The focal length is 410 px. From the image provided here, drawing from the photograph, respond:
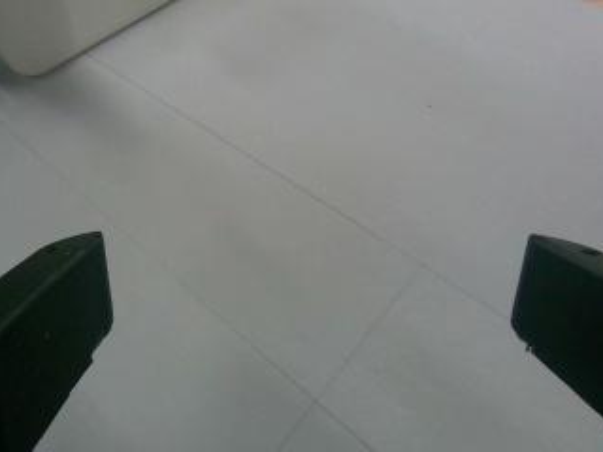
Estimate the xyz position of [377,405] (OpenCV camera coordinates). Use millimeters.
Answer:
(35, 83, 191)

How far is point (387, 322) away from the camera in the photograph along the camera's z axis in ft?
0.695

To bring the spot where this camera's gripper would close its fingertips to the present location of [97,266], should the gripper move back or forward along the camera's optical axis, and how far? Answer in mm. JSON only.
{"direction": "back", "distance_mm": 31}

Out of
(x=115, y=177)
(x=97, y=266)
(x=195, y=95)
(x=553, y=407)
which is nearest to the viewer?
(x=97, y=266)

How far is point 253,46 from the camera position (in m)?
0.339

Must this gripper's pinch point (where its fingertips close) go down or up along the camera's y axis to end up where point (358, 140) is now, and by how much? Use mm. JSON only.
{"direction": "up", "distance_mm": 64}

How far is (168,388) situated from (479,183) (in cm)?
21.3

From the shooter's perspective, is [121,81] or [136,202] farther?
[121,81]

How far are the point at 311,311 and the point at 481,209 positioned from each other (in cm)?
11.8

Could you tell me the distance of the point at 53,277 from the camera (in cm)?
6.7

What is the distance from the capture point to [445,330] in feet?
0.688

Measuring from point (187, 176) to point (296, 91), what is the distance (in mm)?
107

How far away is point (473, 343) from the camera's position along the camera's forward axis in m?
0.206

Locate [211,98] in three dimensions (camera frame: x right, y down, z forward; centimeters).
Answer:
(-6.8, -9.6, 30.6)

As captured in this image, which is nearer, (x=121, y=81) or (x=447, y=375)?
(x=447, y=375)

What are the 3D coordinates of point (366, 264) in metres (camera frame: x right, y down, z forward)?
(0.035, 0.021, 0.230)

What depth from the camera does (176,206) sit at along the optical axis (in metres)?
0.253

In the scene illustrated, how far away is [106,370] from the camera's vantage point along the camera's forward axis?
0.199m

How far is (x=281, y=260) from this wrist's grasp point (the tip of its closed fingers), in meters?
0.120

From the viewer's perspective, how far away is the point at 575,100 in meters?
0.297

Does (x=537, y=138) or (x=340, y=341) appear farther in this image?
(x=537, y=138)

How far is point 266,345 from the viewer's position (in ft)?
0.677

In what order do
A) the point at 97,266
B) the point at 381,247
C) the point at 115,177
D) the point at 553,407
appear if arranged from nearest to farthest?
1. the point at 97,266
2. the point at 553,407
3. the point at 381,247
4. the point at 115,177

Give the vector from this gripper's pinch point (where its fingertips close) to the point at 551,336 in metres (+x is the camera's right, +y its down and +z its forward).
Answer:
(0.048, 0.015, -0.029)

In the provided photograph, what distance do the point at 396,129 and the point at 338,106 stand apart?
1.79 inches

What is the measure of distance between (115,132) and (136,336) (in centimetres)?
15.7

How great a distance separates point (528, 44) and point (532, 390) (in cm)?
26.8
